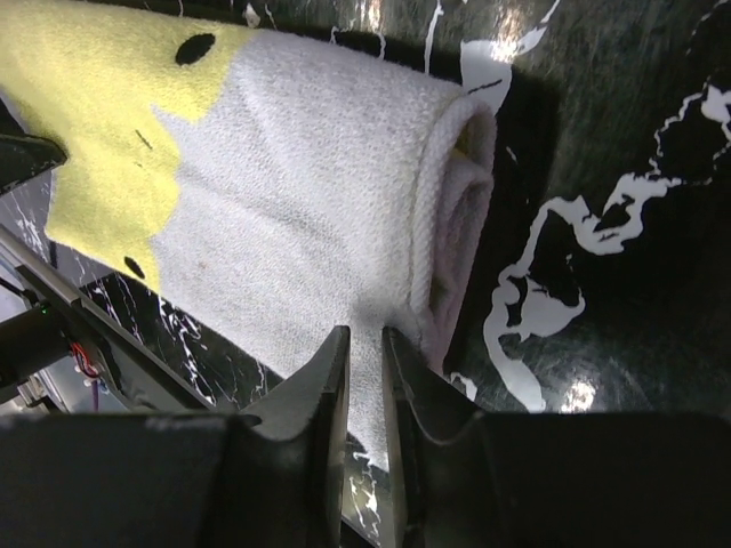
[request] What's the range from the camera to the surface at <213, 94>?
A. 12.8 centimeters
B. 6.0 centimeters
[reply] A
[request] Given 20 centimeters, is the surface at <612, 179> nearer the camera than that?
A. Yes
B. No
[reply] A
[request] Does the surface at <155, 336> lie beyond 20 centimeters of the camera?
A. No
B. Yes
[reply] B
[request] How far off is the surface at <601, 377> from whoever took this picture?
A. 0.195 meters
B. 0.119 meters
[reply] B
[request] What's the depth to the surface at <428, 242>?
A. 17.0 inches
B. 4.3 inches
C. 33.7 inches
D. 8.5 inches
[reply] B
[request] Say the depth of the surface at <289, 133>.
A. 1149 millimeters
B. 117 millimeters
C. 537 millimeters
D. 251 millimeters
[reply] B
